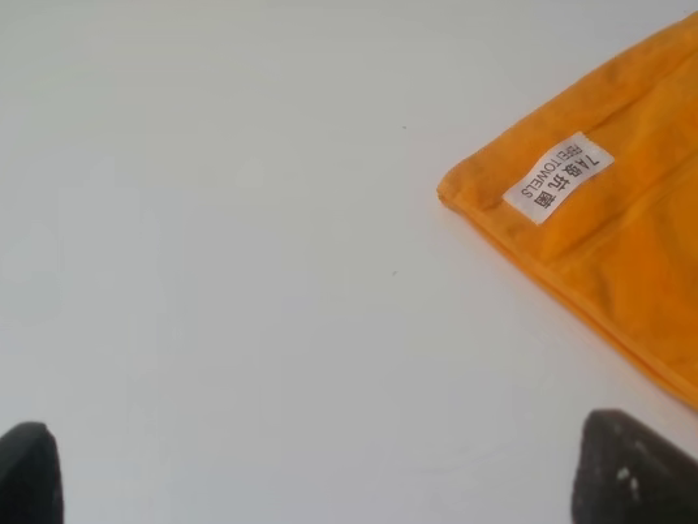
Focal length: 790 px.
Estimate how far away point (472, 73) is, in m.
0.578
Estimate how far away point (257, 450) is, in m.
0.394
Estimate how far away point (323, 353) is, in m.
0.429
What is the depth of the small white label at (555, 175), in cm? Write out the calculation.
True size ≈ 2.9 cm
Edges: (541, 157), (570, 192)
Size in the image = √((570 − 541)² + (192 − 157)²) = 45 px
Distance = focal length × true size ÷ size in the image = 790 × 2.9 ÷ 45 = 50.9 cm
